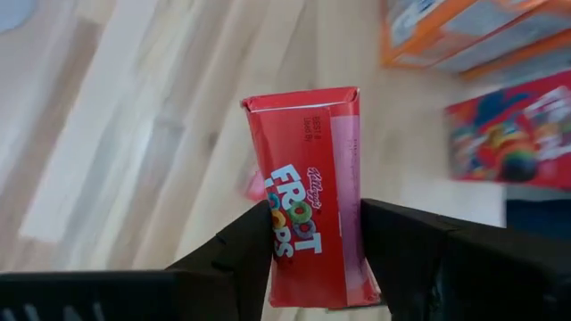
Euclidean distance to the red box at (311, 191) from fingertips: 0.8 in
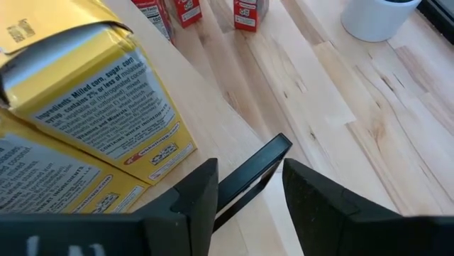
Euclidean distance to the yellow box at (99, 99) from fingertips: 2.7 in
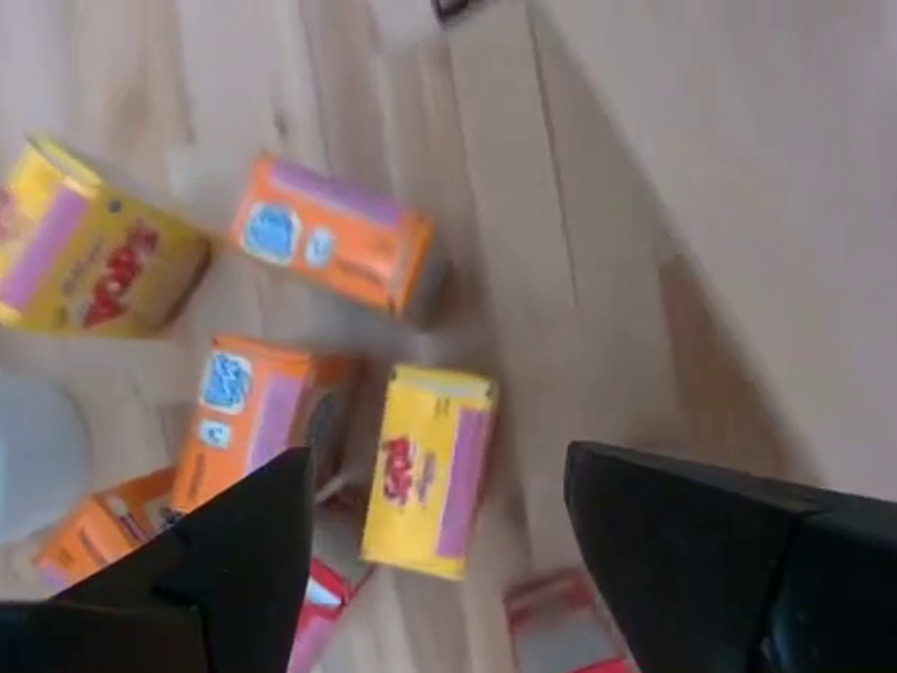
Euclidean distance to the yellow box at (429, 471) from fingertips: 4.9 in
